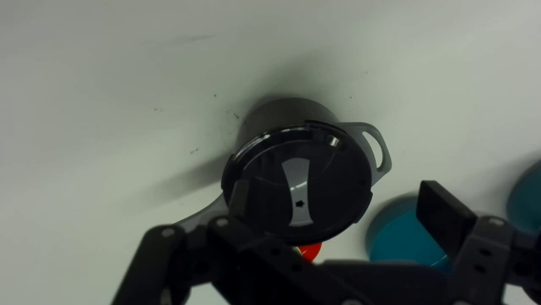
Guess how far the dark round lid at (298, 186) is from the lens.
Its depth is about 22.9cm.

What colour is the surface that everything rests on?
White or light grey

I'm checking: the surface at (128, 87) further than 62cm from the camera?
no

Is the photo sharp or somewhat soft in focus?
Somewhat soft

Depth reading at the surface at (94, 24)?
Close to 26.7cm.

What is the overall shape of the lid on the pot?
Round

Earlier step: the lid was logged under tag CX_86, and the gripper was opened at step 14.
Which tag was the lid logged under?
CX_86

